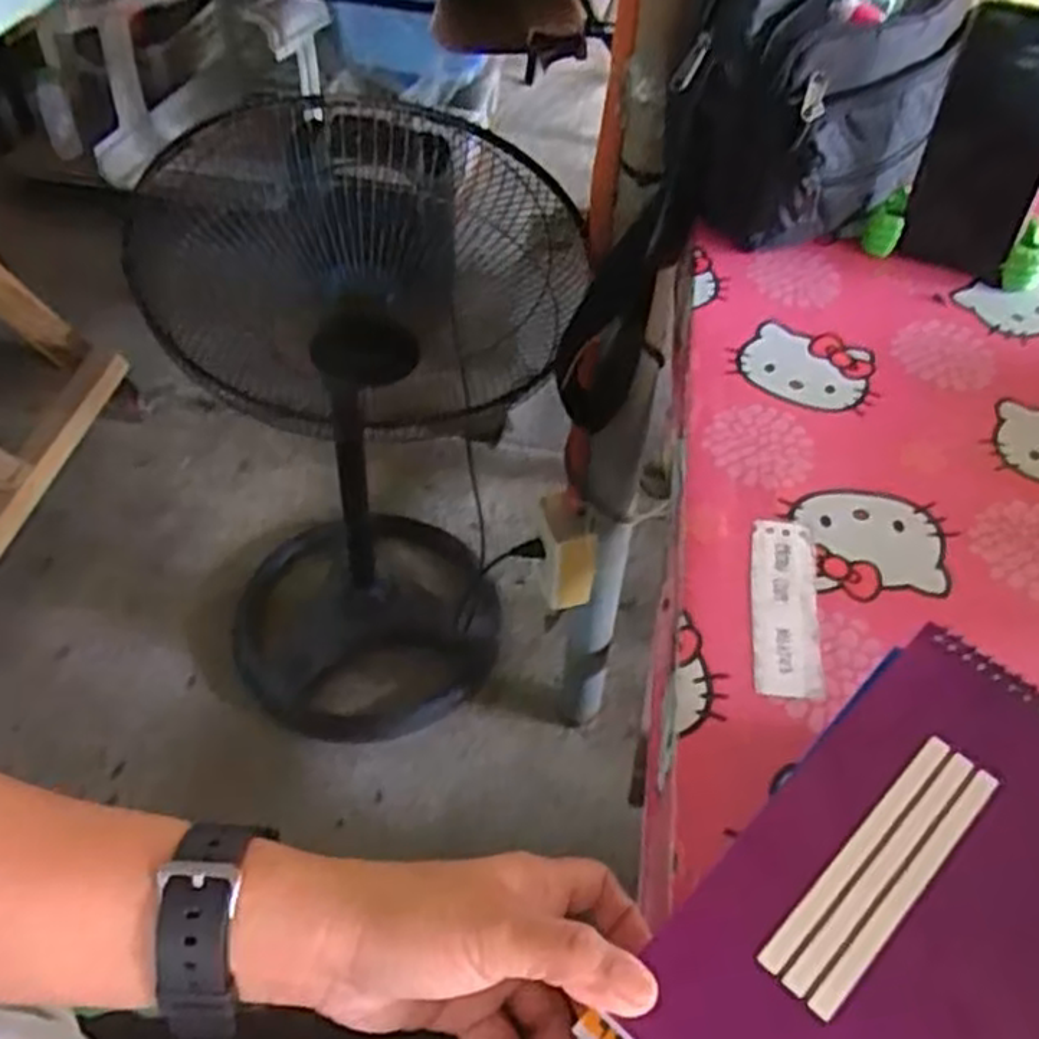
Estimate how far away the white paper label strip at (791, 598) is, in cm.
46.6
